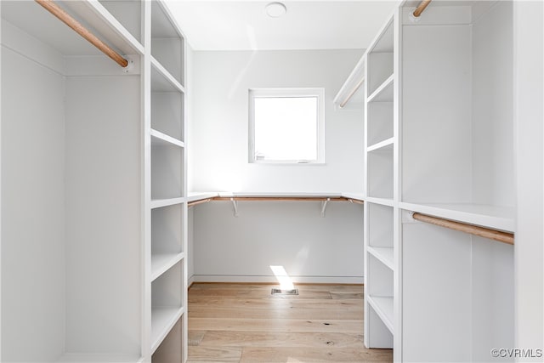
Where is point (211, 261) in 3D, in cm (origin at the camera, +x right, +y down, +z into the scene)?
(-59, 78, 290)

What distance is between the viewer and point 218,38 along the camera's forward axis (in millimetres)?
2643

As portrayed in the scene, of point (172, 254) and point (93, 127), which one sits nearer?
point (93, 127)

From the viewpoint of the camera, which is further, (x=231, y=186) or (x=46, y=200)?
(x=231, y=186)

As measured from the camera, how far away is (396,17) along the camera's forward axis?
4.24ft

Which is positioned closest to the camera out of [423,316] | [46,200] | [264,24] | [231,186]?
[46,200]

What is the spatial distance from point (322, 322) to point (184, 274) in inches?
41.6

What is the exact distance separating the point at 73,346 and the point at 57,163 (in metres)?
0.68

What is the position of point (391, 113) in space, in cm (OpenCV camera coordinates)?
(72, -41, 180)

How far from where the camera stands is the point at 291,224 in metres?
2.89

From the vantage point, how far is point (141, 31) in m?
1.10

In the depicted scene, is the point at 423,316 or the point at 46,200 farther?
the point at 423,316

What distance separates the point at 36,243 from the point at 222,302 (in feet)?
5.44

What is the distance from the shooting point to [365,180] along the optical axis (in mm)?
1816

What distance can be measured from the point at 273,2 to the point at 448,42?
4.33 ft

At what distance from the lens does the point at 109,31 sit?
3.01 ft

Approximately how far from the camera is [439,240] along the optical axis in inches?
49.4

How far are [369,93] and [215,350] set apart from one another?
1.73 meters

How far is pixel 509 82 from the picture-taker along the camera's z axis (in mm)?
1136

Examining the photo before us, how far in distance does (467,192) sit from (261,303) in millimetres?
1740

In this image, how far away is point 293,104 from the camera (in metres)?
2.97

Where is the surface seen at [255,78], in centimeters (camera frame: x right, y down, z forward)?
(-16, -99, 287)

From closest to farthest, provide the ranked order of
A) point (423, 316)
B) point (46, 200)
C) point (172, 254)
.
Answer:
1. point (46, 200)
2. point (423, 316)
3. point (172, 254)
